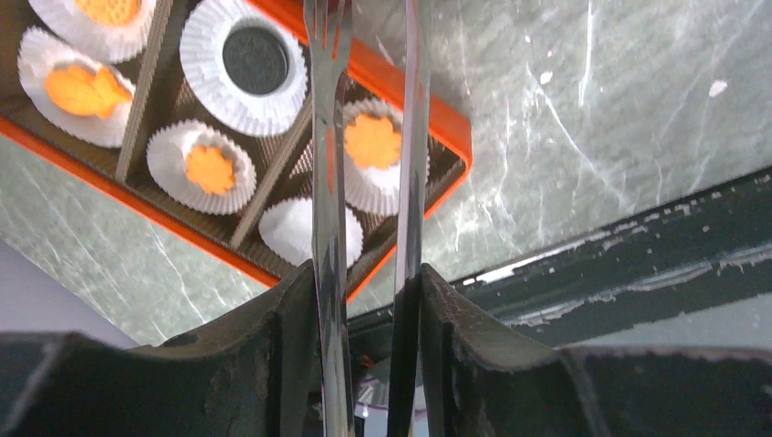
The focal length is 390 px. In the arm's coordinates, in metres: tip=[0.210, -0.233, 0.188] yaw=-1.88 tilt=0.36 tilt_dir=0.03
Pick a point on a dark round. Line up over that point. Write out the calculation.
Dark round: pixel (253, 49)
Going straight down, the gripper lands at: (407, 123)
Gap right in the image ≈ -0.107 m
Gap up in the image ≈ 0.052 m
Image right, in the arm's axes = (cos(yaw), sin(yaw)) = (cos(-1.88), sin(-1.88)) = (-0.304, -0.953)
Image up, in the arm's axes = (-sin(yaw), cos(yaw)) = (0.953, -0.304)
Move = gap right × image right + gap up × image up = -0.107 × (-0.304, -0.953) + 0.052 × (0.953, -0.304) = (0.082, 0.086) m
Target = tip + move = (0.210, -0.233) + (0.082, 0.086) = (0.292, -0.147) m
Length of the move = √(0.082² + 0.086²) = 0.119 m
Lined up to begin with (within 0.02 m)? 0.119 ≥ 0.02, so no
